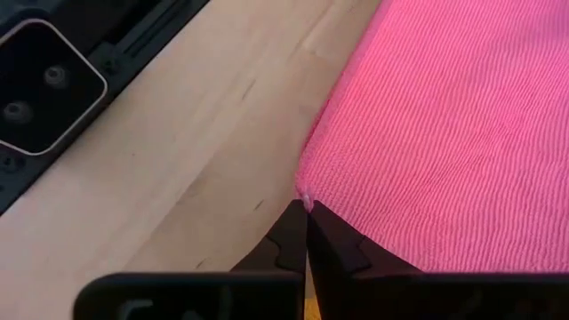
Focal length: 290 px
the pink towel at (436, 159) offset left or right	6cm to the right.
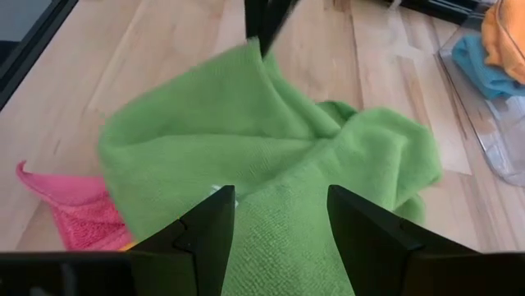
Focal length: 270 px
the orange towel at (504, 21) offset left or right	30cm to the right.
